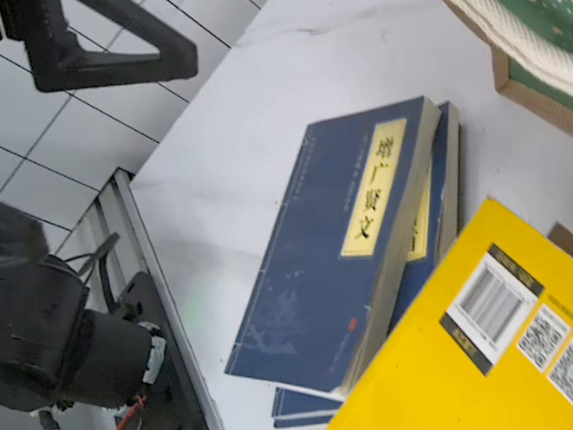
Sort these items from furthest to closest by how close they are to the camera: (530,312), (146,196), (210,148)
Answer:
(146,196)
(210,148)
(530,312)

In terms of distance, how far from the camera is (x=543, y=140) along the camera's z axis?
0.340 meters

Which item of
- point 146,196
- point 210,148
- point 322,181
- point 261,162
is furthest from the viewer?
point 146,196

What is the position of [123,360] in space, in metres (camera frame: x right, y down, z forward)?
(-0.113, 0.099, 0.512)

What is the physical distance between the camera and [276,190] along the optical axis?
538mm

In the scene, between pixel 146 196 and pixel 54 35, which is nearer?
pixel 54 35

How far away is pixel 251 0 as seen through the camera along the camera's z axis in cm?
75.7

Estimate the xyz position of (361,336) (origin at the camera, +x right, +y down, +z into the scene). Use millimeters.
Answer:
(45, 64, 341)

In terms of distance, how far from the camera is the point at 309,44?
0.603 metres

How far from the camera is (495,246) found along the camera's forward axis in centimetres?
23.4

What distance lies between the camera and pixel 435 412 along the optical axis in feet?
0.749

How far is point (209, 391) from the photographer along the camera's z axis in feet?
1.615

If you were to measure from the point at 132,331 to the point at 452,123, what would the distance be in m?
0.301

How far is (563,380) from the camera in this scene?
189mm

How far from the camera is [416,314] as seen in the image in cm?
25.6

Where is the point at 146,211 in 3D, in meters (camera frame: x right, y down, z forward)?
(-0.139, -0.007, 0.704)

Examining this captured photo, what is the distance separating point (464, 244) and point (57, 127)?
0.611m

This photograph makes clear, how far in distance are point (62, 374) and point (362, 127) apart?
265 millimetres

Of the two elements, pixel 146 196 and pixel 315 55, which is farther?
pixel 146 196

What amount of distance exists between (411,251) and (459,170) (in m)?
0.067

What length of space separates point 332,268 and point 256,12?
0.471m

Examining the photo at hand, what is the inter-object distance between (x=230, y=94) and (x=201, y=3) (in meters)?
0.134
